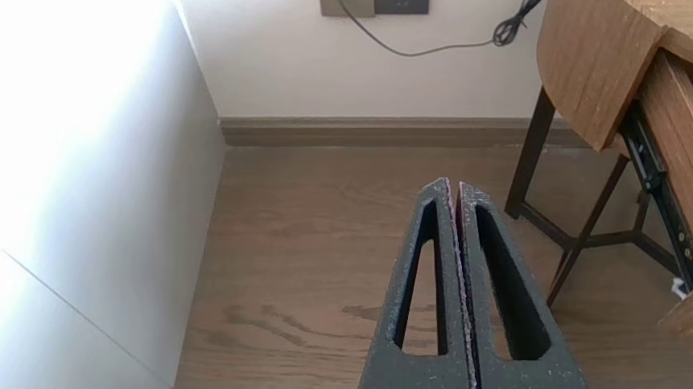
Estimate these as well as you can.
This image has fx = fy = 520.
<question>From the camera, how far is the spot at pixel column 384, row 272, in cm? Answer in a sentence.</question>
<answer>The spot at pixel column 384, row 272 has a depth from the camera of 94.3cm.</answer>
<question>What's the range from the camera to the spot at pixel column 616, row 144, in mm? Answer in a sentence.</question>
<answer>From the viewpoint of this photo, the spot at pixel column 616, row 144 is 503mm away.</answer>
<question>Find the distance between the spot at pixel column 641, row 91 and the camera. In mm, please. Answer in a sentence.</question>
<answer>The spot at pixel column 641, row 91 has a depth from the camera of 459mm.</answer>
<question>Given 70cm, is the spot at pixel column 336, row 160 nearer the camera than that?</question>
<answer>Nope</answer>
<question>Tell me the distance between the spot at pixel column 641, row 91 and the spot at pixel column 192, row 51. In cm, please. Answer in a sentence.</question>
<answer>The real-world distance between the spot at pixel column 641, row 91 and the spot at pixel column 192, row 51 is approximately 74.1cm.</answer>
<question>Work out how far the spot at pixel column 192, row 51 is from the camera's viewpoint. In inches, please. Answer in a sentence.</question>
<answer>Seen from the camera, the spot at pixel column 192, row 51 lies at a depth of 37.3in.</answer>
